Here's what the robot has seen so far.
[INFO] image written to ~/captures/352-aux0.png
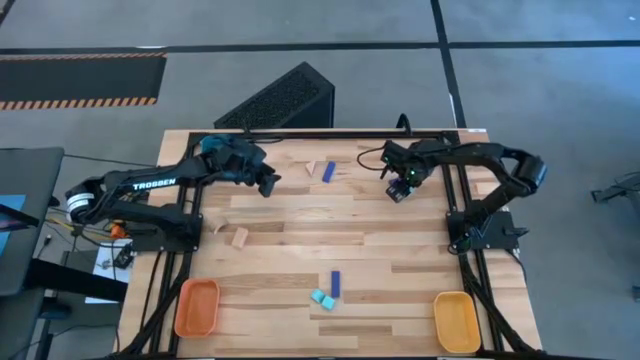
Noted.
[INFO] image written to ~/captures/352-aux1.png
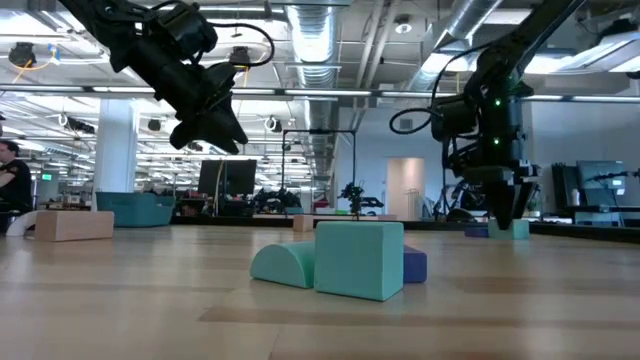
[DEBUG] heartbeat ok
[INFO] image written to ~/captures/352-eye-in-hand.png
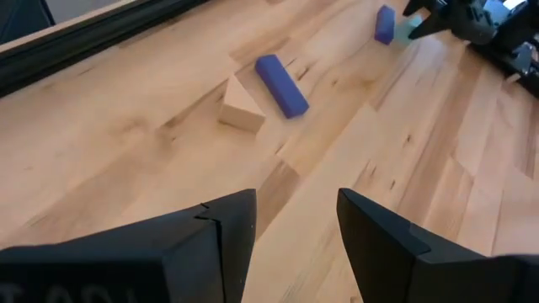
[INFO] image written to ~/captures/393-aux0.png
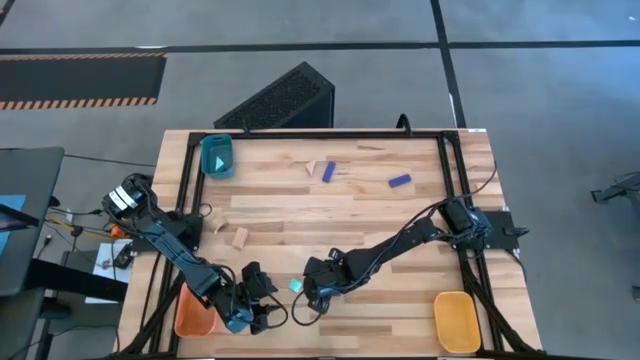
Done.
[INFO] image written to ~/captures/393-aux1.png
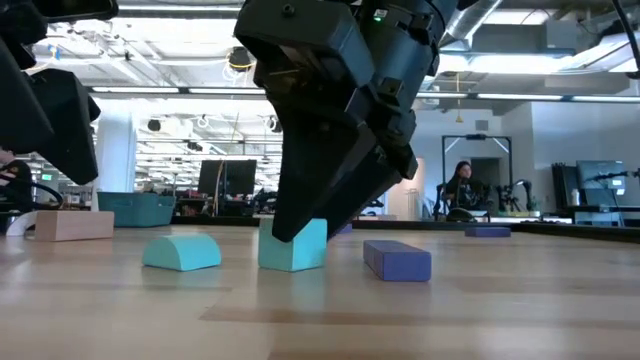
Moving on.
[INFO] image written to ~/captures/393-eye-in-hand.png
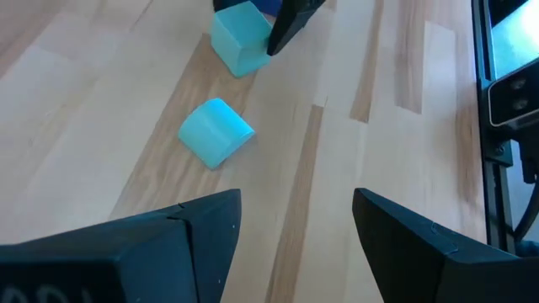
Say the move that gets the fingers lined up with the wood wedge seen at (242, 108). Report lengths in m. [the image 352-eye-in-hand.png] left 0.038 and up 0.010
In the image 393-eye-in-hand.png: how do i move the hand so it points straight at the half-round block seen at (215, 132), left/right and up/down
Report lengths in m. left 0.043 and up 0.013
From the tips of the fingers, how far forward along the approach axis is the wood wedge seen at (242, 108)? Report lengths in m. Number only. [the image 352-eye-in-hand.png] 0.152
